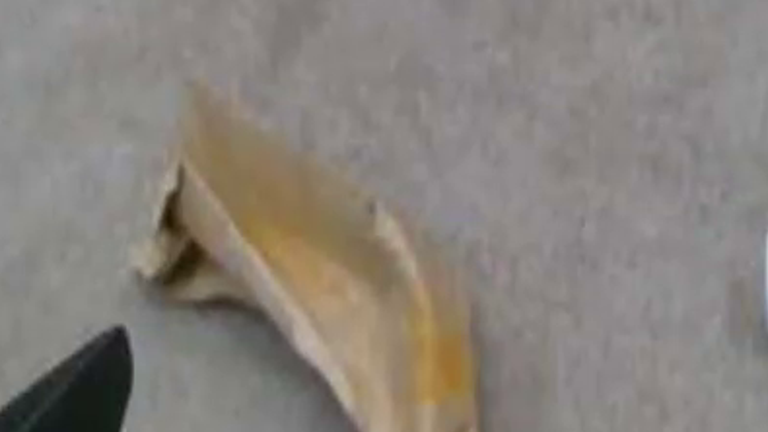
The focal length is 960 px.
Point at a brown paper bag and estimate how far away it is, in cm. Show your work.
Location: (321, 292)
Edges: (167, 171), (479, 403)
Apparent size = √((479 - 167)² + (403 - 171)²) = 389 px
Actual size ≈ 15.0 cm
Distance from the camera = focal length · actual size / apparent size = 960 · 15.0 / 389 = 37.0 cm
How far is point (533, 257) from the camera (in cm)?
41.5
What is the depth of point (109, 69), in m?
0.539
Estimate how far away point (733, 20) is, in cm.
49.8
